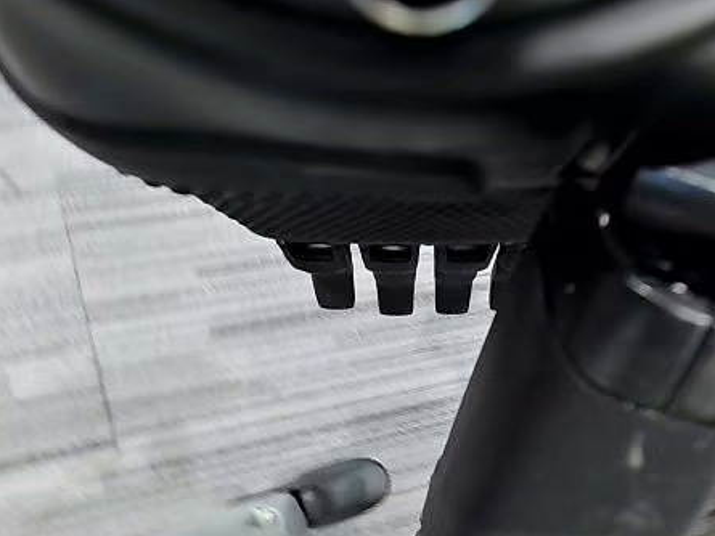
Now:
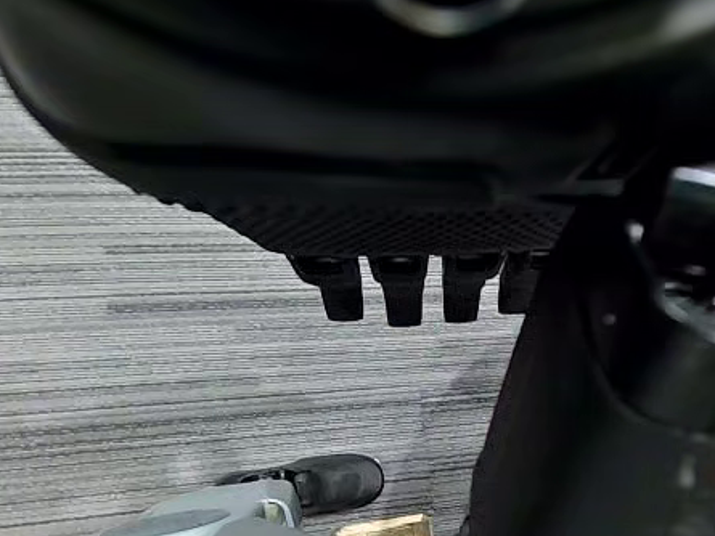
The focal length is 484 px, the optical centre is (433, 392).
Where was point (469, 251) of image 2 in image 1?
on the gripper
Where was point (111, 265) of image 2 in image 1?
[206, 288]
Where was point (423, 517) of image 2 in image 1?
hidden
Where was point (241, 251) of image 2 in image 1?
hidden
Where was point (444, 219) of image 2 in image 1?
on the gripper
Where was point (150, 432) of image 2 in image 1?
[273, 446]
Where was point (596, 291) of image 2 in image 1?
on the gripper
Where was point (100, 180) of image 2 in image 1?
[180, 202]
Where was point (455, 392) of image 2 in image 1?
hidden
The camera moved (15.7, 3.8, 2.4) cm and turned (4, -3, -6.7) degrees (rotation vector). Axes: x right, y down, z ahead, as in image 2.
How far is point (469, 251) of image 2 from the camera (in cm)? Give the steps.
Match in image 1: it moves with the camera, so can't triangulate
Depth by eye ≈ 8.4 cm
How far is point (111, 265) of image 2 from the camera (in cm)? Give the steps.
Match in image 1: (206, 288)
Lens distortion: small
Corrected for the turn = (206, 288) rotated by (-4, 3, 6.7) degrees = (250, 301)
Shift in x = 250 - 111 = 139 px
Pixels from centre = 250 - 433 = -183 px
Depth = (focal length · move right - pixels from centre · move ahead) / shift = (484 · 15.7 - (-183) · 2.4) / 139 = (7598.8 - (-439.2)) / 139 = 8038 / 139 = 57.8 cm
